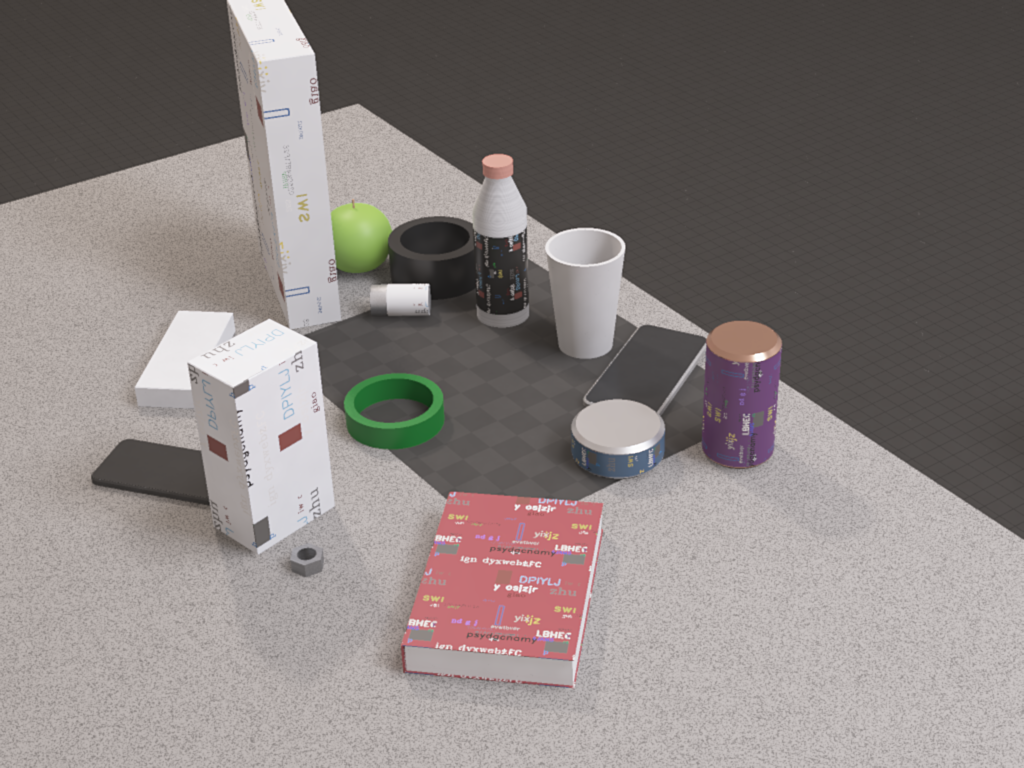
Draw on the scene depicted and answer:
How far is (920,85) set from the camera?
3843mm

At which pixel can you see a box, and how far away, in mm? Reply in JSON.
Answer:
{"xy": [262, 434], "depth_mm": 1336}

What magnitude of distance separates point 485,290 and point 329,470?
1.094 ft

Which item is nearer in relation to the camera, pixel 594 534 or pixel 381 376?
pixel 594 534

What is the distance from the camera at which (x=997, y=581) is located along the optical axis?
1330mm

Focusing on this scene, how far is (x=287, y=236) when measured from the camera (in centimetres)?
163.8

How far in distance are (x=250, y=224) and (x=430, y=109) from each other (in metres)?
1.965

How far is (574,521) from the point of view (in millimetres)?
1366

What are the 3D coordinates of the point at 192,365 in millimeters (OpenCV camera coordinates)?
(-261, -15, 1322)

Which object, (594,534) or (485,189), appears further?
(485,189)

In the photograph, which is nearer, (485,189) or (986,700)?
(986,700)

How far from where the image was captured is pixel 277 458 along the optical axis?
4.464 ft

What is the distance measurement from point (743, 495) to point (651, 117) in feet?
7.898

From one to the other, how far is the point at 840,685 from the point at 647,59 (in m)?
2.978

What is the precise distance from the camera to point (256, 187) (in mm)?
1746

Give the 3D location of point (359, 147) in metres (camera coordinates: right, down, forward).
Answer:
(-0.195, -0.302, 2.069)

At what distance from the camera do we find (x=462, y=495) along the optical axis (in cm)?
140.0

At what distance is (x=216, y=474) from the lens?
1375 millimetres

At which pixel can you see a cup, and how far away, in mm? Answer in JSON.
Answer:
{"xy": [585, 289], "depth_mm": 1578}
